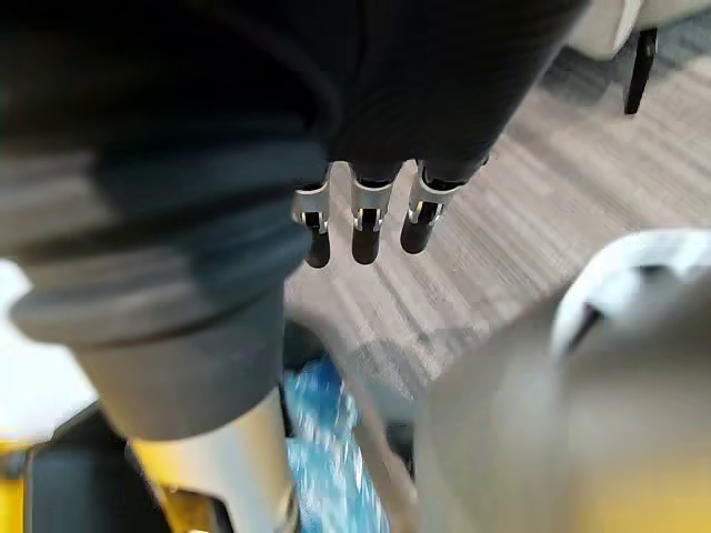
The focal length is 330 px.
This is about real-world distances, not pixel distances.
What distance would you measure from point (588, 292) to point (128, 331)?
178 millimetres

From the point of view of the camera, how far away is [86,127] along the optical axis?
3.8cm

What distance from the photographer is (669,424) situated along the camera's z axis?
115 millimetres

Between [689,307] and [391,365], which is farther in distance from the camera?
[391,365]

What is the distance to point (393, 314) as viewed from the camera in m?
0.621

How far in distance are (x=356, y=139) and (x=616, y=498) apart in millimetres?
147

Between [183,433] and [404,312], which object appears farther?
[404,312]

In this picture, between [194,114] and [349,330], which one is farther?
[349,330]

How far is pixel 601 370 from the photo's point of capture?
13.7 centimetres

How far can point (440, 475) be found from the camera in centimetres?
15.5

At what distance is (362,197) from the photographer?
0.138 m

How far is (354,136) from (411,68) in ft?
0.058

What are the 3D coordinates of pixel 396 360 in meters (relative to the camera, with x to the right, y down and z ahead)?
(0.089, 0.138, 0.589)

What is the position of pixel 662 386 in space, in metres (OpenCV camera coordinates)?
(0.116, 0.038, 0.122)

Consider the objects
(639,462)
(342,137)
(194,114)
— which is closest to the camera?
(194,114)

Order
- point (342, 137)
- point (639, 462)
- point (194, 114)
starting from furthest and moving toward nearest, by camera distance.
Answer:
point (639, 462)
point (342, 137)
point (194, 114)

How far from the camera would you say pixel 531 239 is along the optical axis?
0.575m

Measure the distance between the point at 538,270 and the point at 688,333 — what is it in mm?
468

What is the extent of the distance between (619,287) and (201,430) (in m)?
0.173

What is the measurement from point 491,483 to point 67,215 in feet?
0.548

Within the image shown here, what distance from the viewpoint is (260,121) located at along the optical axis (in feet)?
0.159

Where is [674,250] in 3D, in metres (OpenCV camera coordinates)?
(0.144, -0.014, 0.145)

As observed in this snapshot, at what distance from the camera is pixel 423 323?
0.594 metres
